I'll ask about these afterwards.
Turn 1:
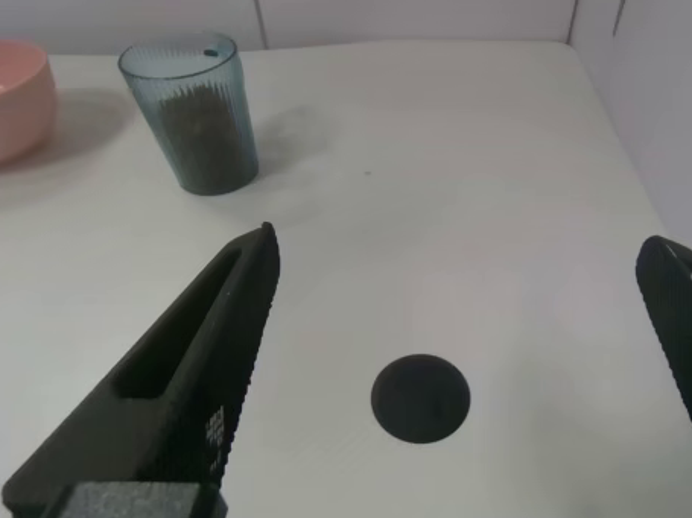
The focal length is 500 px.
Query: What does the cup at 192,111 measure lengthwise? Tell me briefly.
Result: Maybe 5 inches.
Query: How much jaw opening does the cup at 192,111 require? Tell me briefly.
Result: Approximately 3 inches.
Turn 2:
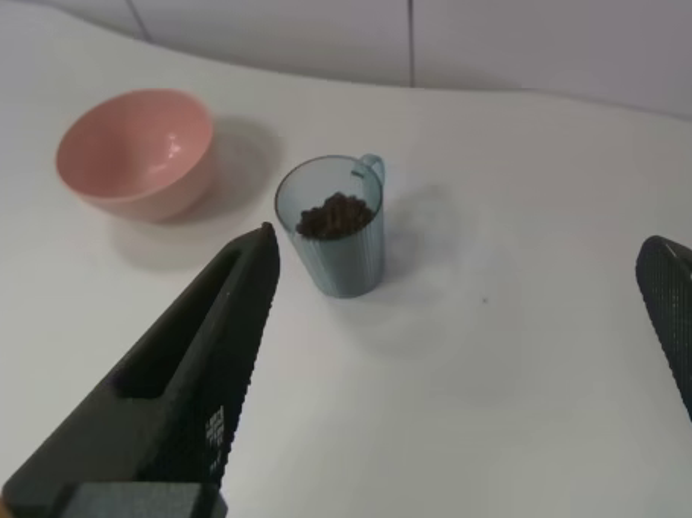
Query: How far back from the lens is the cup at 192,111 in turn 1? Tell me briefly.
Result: Depth: 14 inches.
